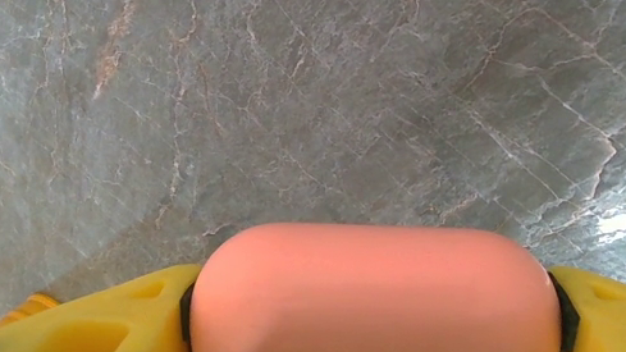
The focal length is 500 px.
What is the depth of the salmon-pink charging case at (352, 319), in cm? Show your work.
Physical size ≈ 5.5 cm
Opposite edges: (191, 319), (558, 319)
Apparent size = 558 - 191 = 367 px
Distance from the camera = focal length · physical size / apparent size = 500 · 5.5 / 367 = 7.5 cm
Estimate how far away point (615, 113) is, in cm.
12.0
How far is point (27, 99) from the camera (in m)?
0.252
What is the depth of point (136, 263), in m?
0.272
